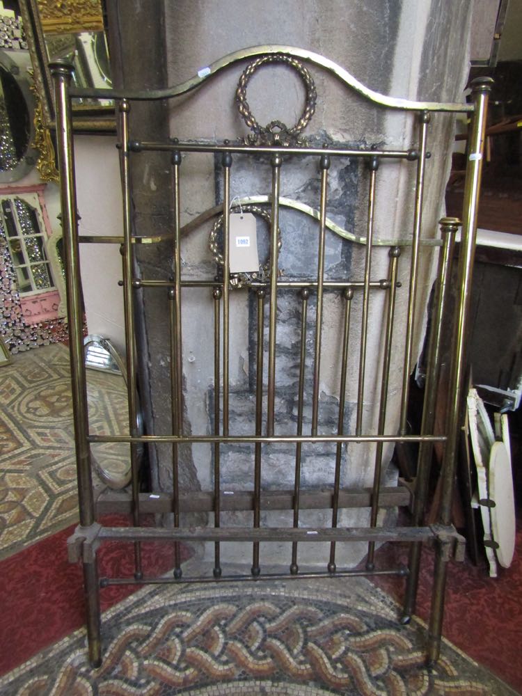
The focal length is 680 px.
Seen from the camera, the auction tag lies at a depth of 1.6 m.
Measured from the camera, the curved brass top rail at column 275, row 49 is 1.5 m away.
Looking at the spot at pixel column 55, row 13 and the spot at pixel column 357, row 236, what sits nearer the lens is the spot at pixel column 357, row 236.
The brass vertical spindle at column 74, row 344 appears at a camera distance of 1.6 m.
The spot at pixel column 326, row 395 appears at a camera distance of 1.9 m.
